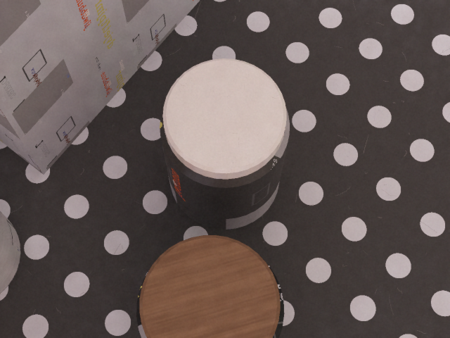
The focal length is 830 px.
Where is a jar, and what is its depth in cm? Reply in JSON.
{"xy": [224, 142], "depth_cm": 48.8}
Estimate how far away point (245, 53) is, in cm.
64.5
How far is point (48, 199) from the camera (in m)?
0.61
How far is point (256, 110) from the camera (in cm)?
49.4
